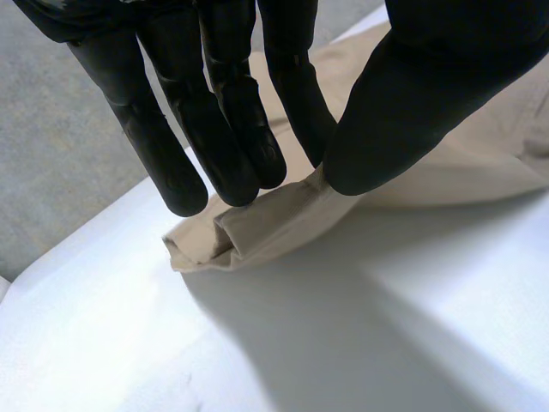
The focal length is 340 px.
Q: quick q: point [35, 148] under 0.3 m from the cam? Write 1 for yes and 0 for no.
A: 0
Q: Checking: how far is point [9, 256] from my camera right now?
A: Roughly 0.656 m.
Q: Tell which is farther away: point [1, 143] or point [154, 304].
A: Point [1, 143] is the more distant one.
